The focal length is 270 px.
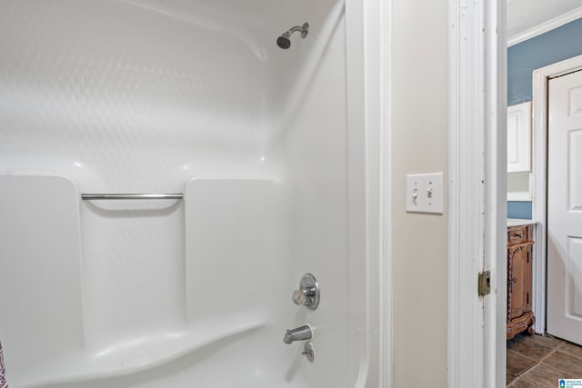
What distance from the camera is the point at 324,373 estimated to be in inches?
40.7

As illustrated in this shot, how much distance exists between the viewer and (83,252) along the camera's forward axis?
3.64ft

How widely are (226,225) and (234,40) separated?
99cm

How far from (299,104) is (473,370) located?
1093mm

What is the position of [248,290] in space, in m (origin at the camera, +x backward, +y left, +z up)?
(-1.36, 0.22, -0.49)

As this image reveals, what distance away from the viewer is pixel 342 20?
91 centimetres

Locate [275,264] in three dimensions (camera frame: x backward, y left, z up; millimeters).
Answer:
(-1373, 77, -365)

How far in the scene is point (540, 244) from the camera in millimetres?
2178

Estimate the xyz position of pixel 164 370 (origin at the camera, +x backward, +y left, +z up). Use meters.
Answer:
(-1.15, 0.54, -0.76)

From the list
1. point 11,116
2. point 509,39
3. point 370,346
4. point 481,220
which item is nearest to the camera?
point 481,220

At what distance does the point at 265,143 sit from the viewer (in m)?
1.50

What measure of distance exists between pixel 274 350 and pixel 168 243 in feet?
2.42

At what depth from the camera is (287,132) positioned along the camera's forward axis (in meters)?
1.33

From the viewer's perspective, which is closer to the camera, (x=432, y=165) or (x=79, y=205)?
(x=432, y=165)

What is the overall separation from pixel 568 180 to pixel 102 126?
3.06 meters

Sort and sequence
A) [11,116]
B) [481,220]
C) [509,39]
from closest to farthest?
1. [481,220]
2. [11,116]
3. [509,39]

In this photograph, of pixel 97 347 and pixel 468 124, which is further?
pixel 97 347

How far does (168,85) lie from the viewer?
4.25ft

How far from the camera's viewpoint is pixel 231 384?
126 centimetres

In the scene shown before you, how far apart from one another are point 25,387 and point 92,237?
0.55m

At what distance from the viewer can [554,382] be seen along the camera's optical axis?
5.46 ft

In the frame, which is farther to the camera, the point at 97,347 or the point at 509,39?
the point at 509,39

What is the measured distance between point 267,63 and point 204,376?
63.6 inches
